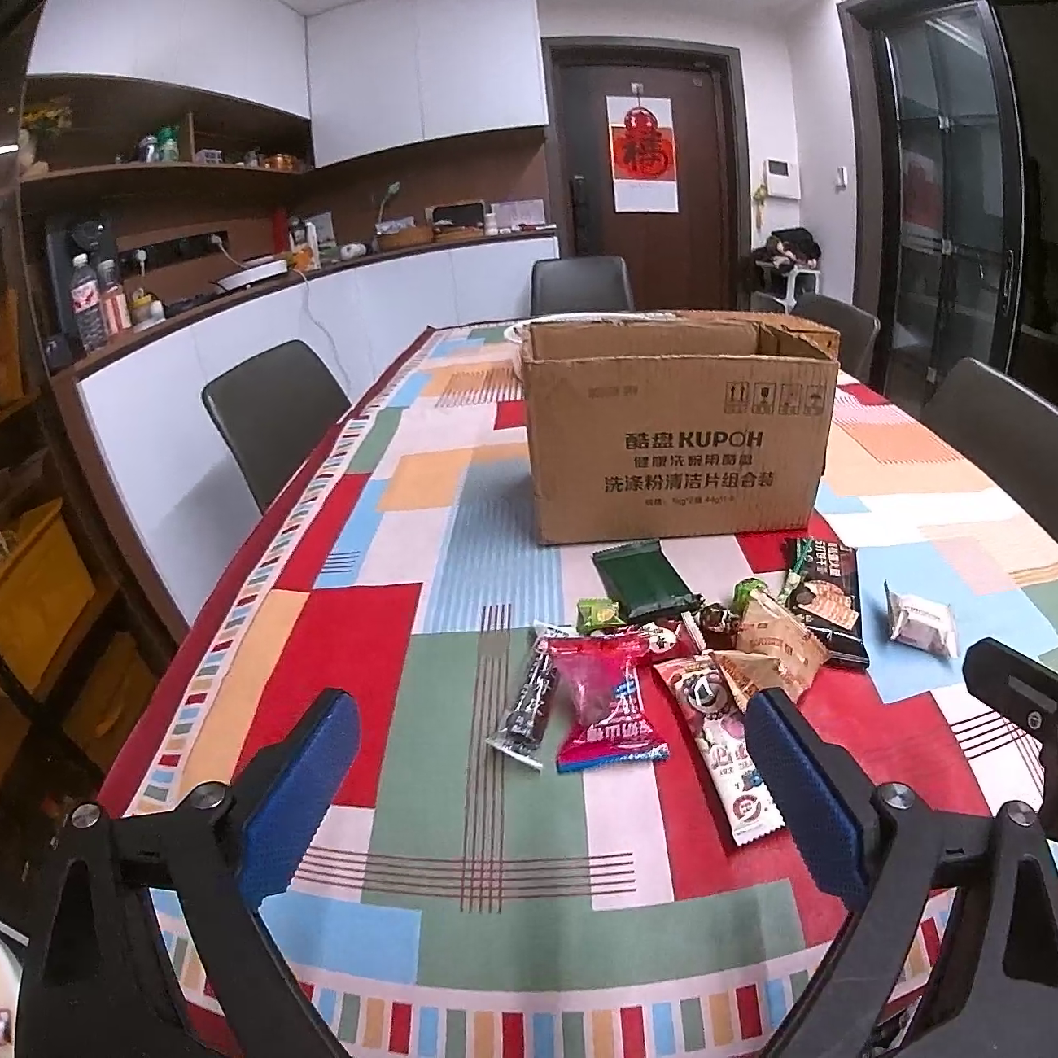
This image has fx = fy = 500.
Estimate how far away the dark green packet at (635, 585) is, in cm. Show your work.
Real size ≈ 5.1 cm
Endpoints: (607, 597), (675, 570)
Size in the image = √((675 - 607)² + (597 - 570)²) = 73 px
Distance from the camera = focal length × real size / size in the image = 500 × 5.1 / 73 = 34.9 cm
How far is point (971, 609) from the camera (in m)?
0.288
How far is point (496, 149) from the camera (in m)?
1.697
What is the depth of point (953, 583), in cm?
31.5
